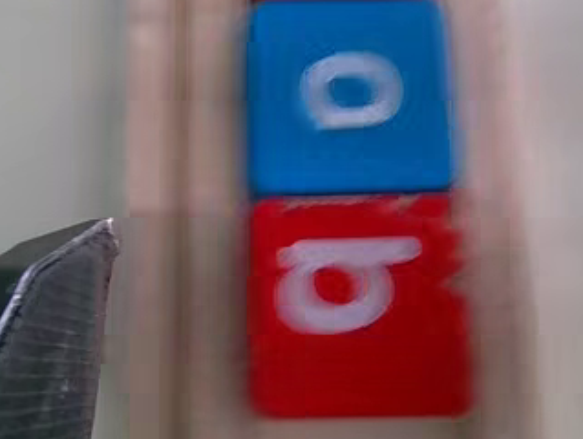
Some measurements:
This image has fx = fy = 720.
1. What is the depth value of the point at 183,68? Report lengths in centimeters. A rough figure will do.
11 cm
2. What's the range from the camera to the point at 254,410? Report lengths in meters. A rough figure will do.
0.10 m
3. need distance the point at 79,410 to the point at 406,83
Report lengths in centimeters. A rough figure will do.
6 cm
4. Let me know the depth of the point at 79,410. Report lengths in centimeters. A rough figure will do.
8 cm
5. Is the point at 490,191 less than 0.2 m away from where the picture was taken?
yes
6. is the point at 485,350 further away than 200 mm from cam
no
